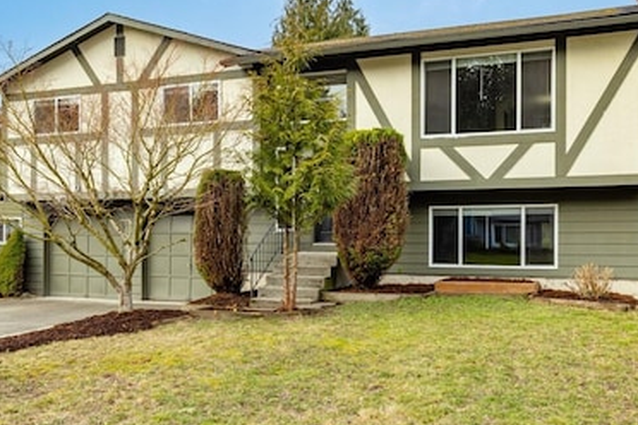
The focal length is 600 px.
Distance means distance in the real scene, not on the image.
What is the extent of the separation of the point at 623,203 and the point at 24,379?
1037cm

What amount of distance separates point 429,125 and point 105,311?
7482mm

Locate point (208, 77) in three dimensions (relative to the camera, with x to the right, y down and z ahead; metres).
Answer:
(-2.54, -3.08, 13.85)

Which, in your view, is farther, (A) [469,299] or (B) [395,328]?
(A) [469,299]

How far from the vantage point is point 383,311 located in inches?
365

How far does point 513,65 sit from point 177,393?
30.1ft

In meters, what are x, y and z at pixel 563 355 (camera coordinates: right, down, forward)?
(2.61, 1.53, 6.31)

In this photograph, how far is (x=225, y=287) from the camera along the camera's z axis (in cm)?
1147

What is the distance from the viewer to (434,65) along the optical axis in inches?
480

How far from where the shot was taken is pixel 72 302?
1361 centimetres

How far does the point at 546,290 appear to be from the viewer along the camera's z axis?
36.1 feet

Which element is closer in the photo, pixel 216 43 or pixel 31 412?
pixel 31 412

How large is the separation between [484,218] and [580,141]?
7.68ft

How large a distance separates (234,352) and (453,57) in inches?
309

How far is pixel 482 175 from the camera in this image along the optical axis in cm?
1168

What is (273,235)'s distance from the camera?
1327 centimetres

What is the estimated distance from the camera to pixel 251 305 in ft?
34.4

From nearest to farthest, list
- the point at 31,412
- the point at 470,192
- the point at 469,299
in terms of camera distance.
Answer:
the point at 31,412
the point at 469,299
the point at 470,192

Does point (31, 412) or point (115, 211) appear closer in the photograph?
point (31, 412)

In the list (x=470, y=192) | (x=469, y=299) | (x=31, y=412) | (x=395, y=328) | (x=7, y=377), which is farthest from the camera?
(x=470, y=192)

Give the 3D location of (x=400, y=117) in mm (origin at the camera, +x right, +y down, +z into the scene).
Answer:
(1677, -1953, 12366)

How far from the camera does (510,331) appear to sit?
742 centimetres

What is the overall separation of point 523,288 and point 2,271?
39.1ft
